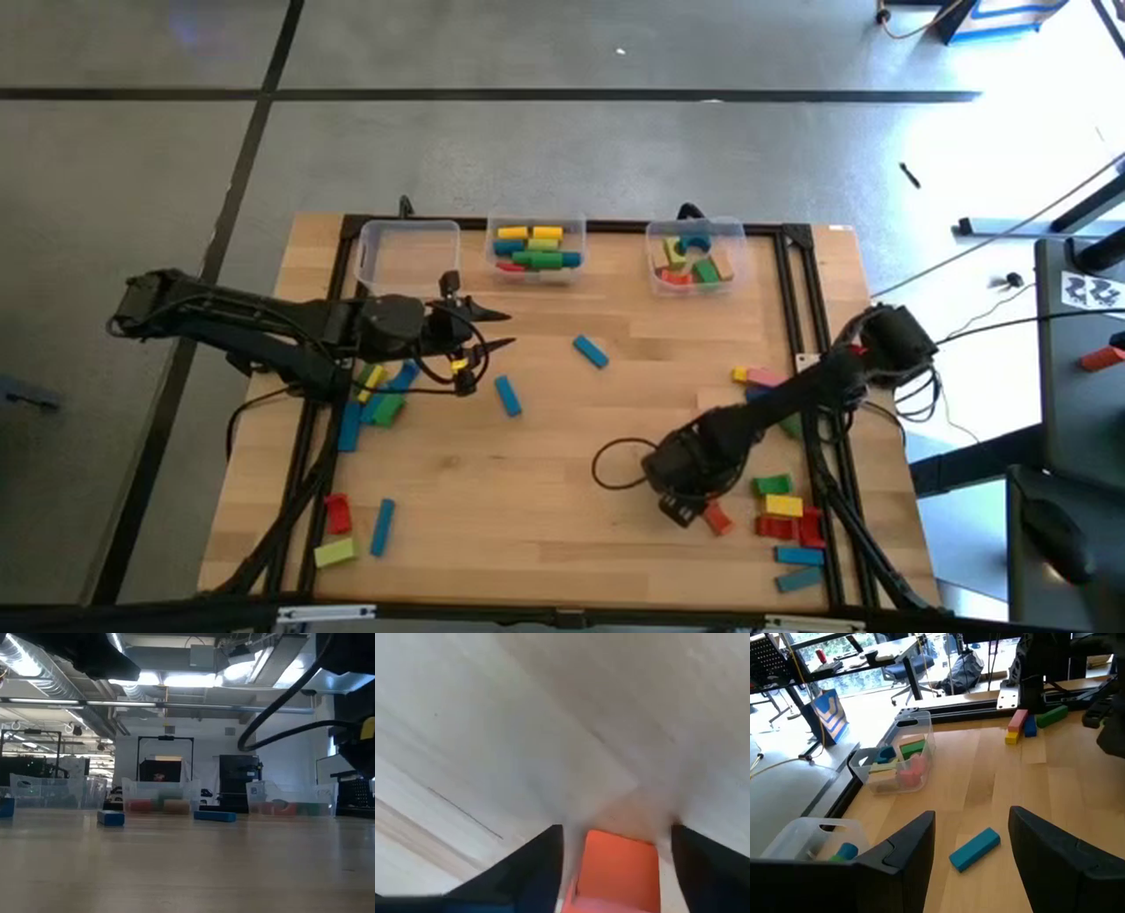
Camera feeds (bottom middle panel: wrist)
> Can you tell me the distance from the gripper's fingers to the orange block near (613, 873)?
17 mm
